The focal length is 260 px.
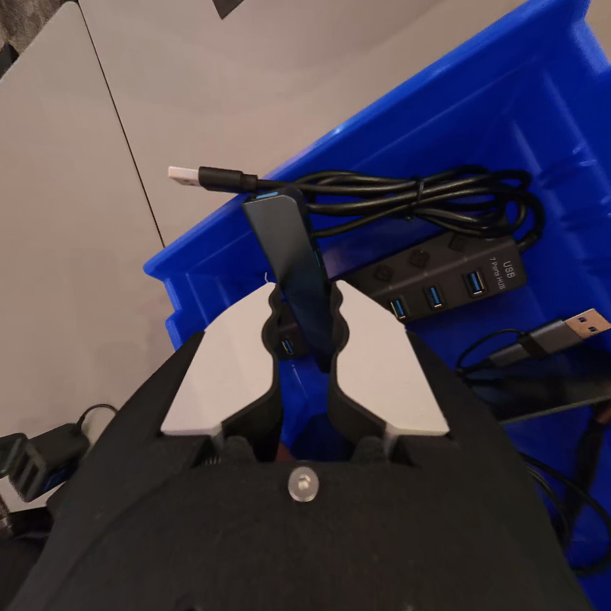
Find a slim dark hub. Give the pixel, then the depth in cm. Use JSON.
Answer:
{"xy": [291, 251], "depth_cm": 12.0}

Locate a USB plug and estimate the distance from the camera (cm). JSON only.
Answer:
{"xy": [218, 177], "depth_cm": 11.3}

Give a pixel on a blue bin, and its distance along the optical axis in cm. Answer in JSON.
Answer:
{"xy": [430, 149], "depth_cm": 14.1}

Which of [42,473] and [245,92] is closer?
[245,92]

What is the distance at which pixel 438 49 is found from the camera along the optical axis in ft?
0.594

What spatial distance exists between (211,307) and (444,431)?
0.508ft

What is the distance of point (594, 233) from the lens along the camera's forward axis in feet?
0.369

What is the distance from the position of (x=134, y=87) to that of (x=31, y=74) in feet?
0.612

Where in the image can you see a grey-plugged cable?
[562, 330]

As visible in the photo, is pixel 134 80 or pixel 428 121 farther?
pixel 134 80

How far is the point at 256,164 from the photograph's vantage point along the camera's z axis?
23.2 centimetres

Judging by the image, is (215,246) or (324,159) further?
(215,246)

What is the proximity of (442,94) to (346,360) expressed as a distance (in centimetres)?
11.8

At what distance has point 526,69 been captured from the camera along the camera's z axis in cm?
10.5

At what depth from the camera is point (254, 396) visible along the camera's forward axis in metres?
0.070

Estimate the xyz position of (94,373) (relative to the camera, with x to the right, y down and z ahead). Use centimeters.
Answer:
(-26.9, 8.6, 32.8)

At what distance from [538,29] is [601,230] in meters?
0.081

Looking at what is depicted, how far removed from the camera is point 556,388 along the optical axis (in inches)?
4.85

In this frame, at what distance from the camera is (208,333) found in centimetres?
9.2

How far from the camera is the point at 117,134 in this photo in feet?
0.936

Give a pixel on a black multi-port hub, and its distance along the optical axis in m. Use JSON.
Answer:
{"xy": [463, 274], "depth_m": 0.151}

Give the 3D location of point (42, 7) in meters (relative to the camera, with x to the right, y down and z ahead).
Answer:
(-1.292, -1.465, 1.259)

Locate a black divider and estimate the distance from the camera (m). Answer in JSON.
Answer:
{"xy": [545, 410], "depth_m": 0.113}
